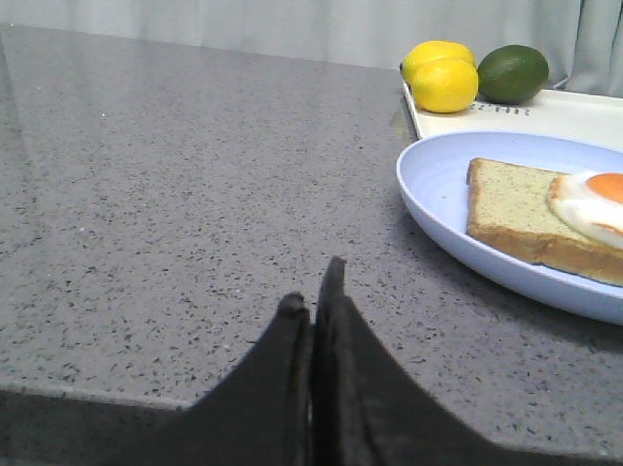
Along the camera's viewing axis, pixel (x=565, y=417) is 20 centimetres out.
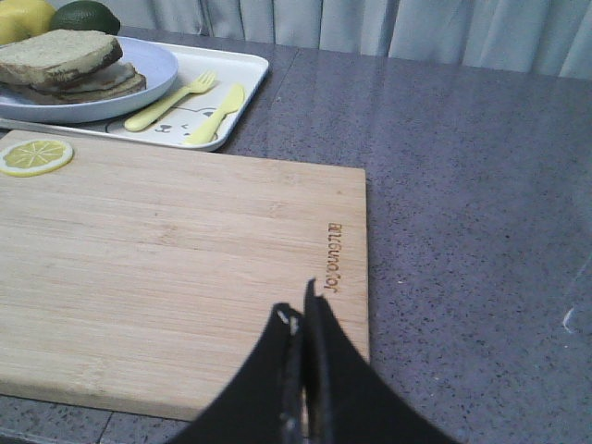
Along the camera's viewing axis, pixel (x=140, y=388) is 23 centimetres out.
